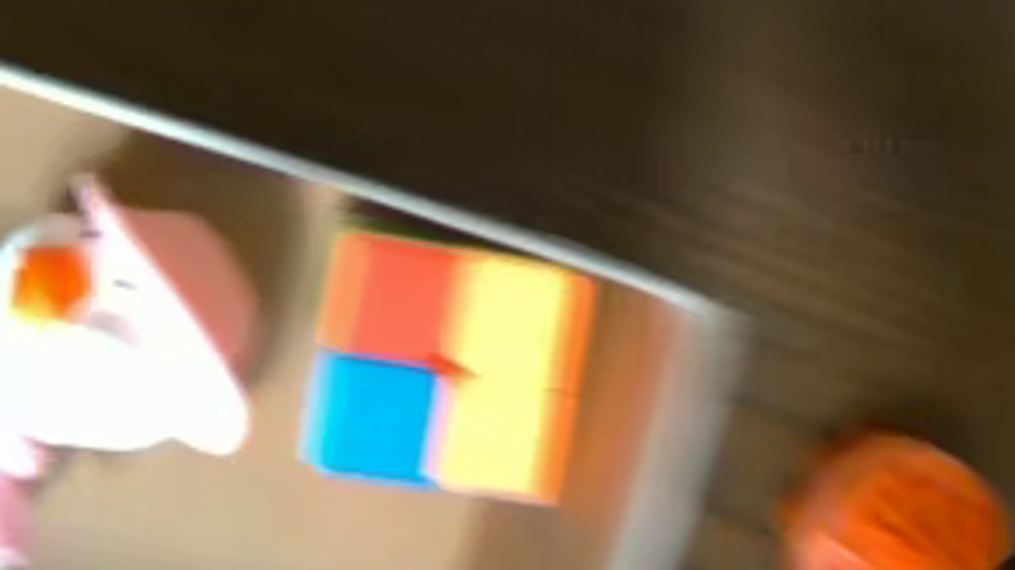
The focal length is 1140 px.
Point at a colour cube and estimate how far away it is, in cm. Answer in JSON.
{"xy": [456, 323], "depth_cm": 23.5}
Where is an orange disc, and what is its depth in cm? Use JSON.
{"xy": [897, 522], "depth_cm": 28.6}
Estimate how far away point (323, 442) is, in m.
0.233
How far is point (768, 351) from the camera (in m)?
0.305
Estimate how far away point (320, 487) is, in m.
0.283
